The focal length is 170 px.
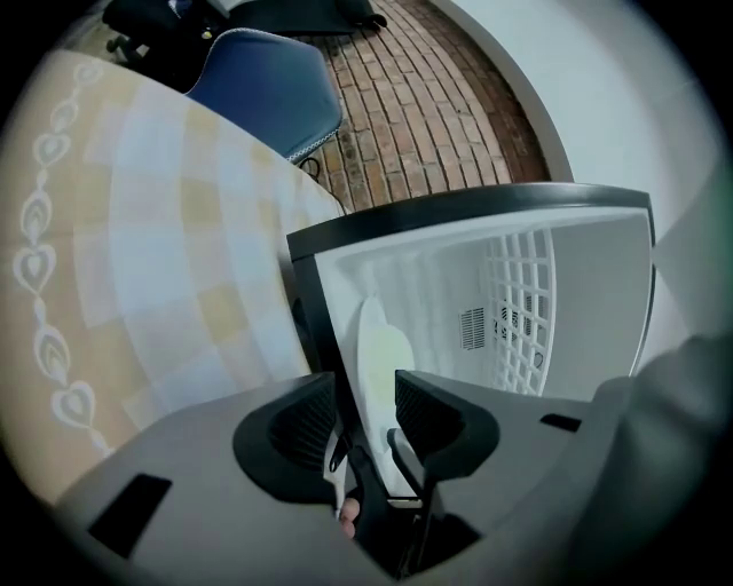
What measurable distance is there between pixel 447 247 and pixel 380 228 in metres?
0.223

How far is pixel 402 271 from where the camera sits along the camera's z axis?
0.303 meters

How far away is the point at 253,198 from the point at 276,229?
0.110ft

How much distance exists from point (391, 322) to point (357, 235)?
243 mm

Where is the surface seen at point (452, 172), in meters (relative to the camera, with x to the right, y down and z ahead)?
(0.247, -0.344, 0.409)

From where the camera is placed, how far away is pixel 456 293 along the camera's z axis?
0.296 m

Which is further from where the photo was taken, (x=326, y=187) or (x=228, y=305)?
(x=326, y=187)

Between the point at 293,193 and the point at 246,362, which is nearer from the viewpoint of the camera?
the point at 246,362

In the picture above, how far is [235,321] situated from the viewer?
3.50 inches

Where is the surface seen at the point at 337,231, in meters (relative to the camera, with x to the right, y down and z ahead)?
(-0.019, -0.039, 0.109)

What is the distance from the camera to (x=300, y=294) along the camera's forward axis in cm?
12.2

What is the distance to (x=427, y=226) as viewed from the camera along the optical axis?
9.9 cm

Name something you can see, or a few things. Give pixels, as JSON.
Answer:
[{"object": "plate", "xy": [377, 342]}]

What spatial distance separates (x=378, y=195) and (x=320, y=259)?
0.432 metres

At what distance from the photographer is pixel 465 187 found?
1.355 feet

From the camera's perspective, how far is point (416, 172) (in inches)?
16.77

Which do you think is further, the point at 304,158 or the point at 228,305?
the point at 304,158

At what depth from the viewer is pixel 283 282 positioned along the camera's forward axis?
0.140 meters
